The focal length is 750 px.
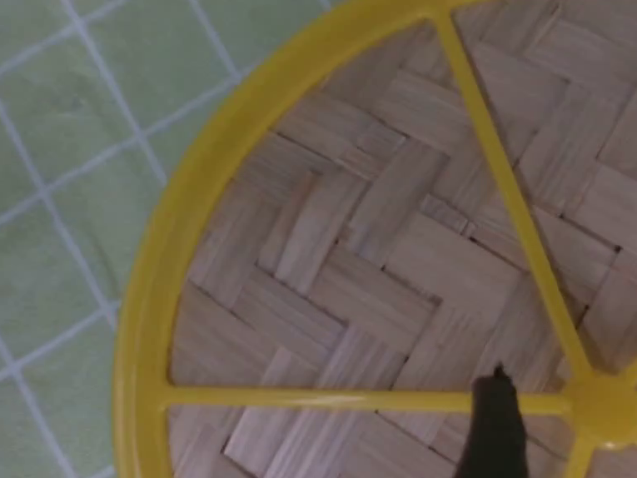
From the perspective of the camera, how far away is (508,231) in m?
0.226

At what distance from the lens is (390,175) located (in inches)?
9.14

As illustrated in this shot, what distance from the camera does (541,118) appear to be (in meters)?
0.228

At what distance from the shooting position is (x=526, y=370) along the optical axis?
0.734ft

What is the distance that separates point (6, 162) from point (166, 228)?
6.4 cm

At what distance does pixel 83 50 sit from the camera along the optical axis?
9.87 inches

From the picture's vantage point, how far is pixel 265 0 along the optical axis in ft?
0.803

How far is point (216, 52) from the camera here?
24.6 cm

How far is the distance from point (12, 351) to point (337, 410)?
0.111 metres

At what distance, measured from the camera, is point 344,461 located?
0.225 m

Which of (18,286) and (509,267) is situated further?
(18,286)

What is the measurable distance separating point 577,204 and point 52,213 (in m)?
0.167

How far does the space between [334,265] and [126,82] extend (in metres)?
0.090

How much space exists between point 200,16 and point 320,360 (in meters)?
0.117

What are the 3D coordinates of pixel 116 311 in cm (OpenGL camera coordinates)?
(-6.6, -2.4, -25.3)

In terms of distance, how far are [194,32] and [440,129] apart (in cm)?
8.5

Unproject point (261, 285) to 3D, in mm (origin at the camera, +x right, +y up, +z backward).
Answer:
(-17, -14, -235)

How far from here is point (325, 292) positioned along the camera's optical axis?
0.233 meters

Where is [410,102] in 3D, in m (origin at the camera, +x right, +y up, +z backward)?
(0.028, 0.042, -0.232)
